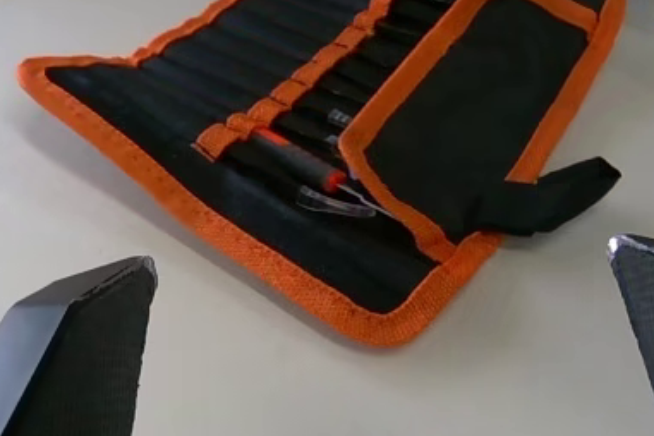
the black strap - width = 18 mm
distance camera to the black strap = 222 mm
